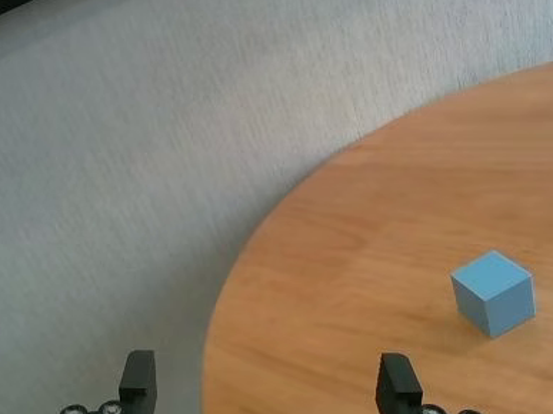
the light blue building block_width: 1.8 inches
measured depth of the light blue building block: 11.7 inches
